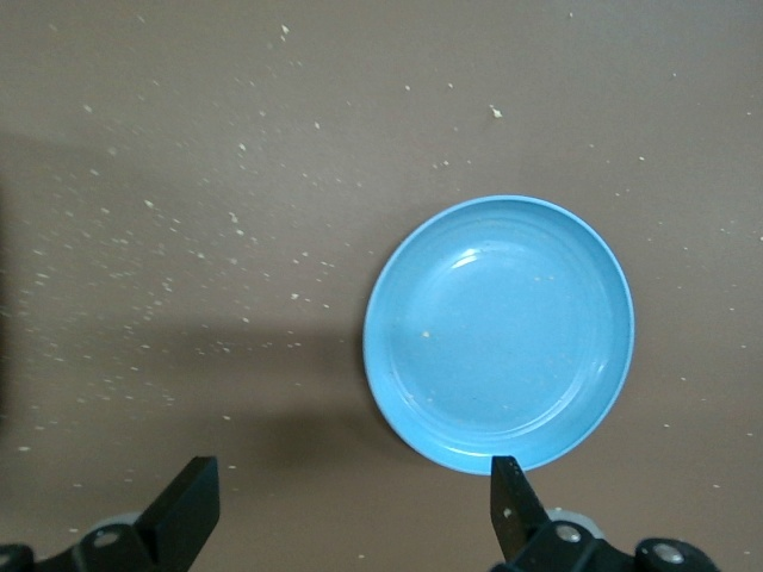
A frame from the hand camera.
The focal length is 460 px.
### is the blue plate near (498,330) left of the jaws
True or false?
false

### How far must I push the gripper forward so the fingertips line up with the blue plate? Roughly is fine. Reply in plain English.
177 mm in the pointing direction.

